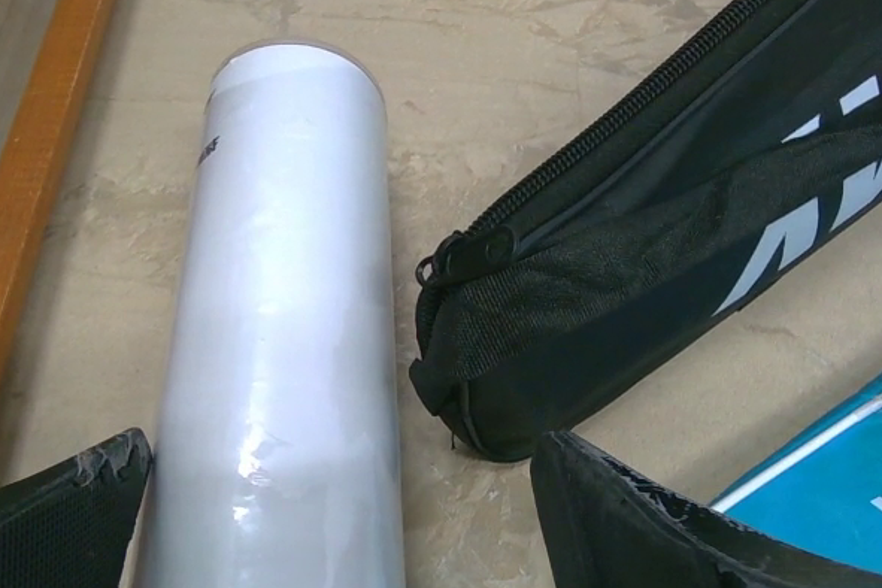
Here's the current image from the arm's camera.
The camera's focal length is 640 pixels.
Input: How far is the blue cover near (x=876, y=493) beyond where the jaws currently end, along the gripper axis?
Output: About 5 millimetres, forward only.
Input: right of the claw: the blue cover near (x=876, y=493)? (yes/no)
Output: yes
